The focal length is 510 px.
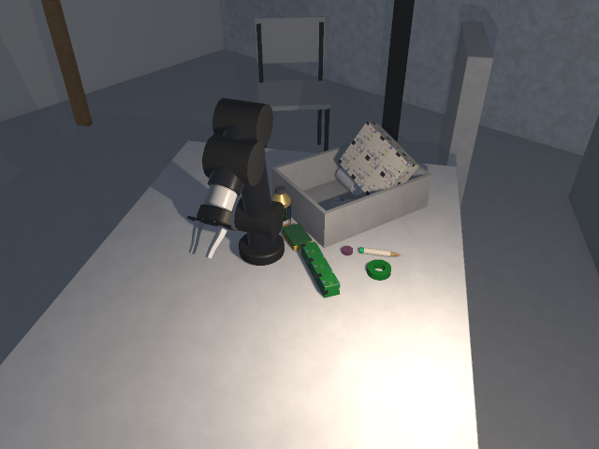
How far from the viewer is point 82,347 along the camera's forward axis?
1180 mm

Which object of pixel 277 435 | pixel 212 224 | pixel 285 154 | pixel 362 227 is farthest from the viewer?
pixel 285 154

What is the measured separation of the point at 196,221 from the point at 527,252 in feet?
6.695

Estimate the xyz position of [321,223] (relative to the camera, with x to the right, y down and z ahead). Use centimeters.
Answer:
(6.2, -0.4, 143.3)

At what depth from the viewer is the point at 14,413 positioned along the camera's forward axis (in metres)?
1.042

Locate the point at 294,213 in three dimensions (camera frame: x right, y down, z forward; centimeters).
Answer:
(-1.6, -3.3, 156.8)

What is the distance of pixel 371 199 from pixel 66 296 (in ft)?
2.828

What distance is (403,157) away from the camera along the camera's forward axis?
1481mm

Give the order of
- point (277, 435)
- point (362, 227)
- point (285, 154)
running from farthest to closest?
1. point (285, 154)
2. point (362, 227)
3. point (277, 435)

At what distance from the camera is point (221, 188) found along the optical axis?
108.3 centimetres

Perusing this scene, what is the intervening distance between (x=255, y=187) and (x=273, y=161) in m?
0.639

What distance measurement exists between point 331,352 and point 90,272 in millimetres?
701

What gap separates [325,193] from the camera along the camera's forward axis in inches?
66.93

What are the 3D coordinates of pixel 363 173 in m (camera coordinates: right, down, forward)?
(0.198, -0.157, 1.573)

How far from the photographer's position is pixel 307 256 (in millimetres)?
1385

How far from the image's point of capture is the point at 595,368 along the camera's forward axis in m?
2.018

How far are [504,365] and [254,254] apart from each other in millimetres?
1235

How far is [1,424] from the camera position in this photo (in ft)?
3.357

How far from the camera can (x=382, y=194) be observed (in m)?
1.486

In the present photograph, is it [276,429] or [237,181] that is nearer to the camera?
[276,429]

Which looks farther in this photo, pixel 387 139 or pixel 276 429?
pixel 387 139

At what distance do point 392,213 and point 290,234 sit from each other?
1.072ft

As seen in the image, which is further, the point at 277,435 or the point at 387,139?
the point at 387,139
